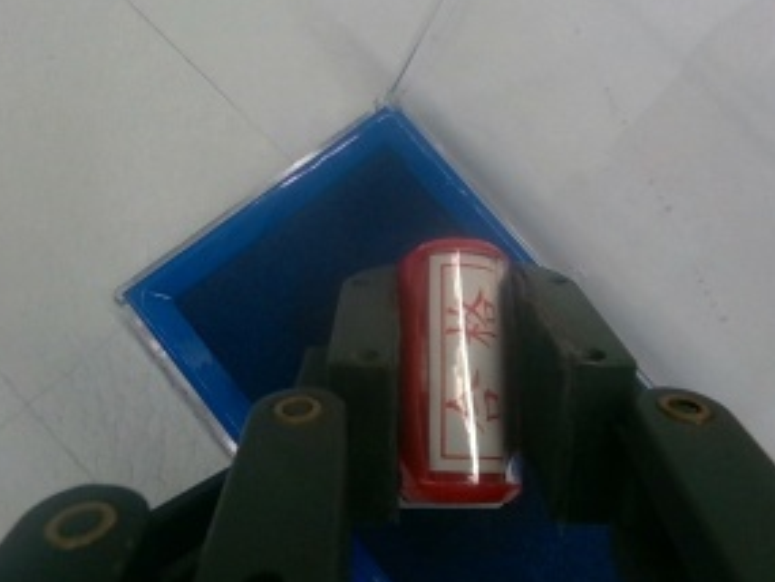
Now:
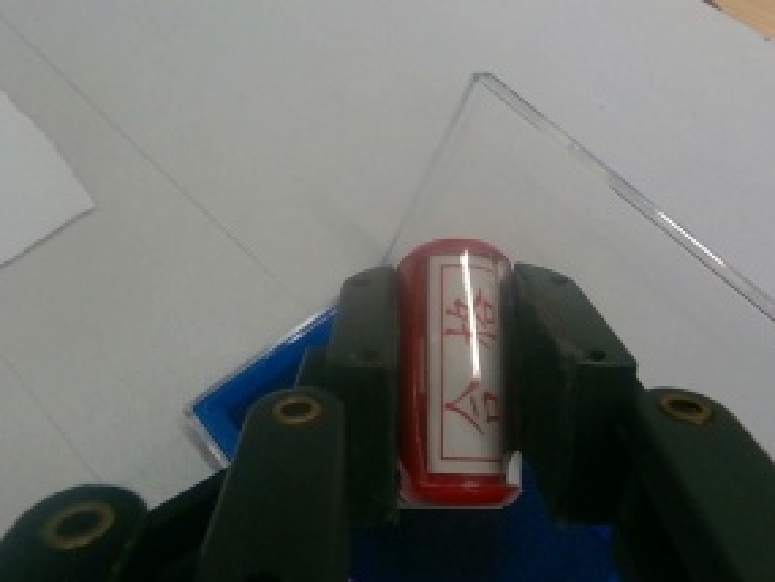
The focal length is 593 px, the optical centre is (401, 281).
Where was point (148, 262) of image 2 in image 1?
[61, 84]
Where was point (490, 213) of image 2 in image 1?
[540, 25]
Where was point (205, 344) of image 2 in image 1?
[146, 201]
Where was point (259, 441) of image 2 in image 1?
on the gripper
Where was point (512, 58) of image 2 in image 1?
out of view
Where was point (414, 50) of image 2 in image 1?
out of view
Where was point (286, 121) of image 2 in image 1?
out of view
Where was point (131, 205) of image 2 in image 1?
[33, 0]
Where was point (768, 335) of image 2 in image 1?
out of view
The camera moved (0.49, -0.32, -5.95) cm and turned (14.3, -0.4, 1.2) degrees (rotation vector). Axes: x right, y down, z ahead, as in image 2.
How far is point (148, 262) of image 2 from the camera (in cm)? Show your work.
Match in image 1: (61, 84)
Lens distortion: small
With the camera's turn undone = (61, 84) rotated by (-14.3, 0.4, -1.2) degrees = (80, 246)
Disparity in x = 80 - 148 = -68 px
Pixels from centre = 80 - 401 = -321 px
Depth = (focal length * move right - pixels from centre * move ahead) / disparity = (593 * 0.49 - (-321) * (-5.95)) / (-68) = (290.57 - 1909.95) / (-68) = -1619.38 / (-68) = 23.8 cm
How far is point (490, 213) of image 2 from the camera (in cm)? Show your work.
Match in image 1: (540, 25)
Lens distortion: small
With the camera's turn undone = (540, 25) rotated by (-14.3, 0.4, -1.2) degrees = (531, 184)
Disparity in x = 531 - 490 = 41 px
Pixels from centre = 531 - 401 = 130 px
Depth = (focal length * move right - pixels from centre * move ahead) / disparity = (593 * 0.49 - 130 * (-5.95)) / 41 = (290.57 - (-773.5)) / 41 = 1064.07 / 41 = 26.0 cm
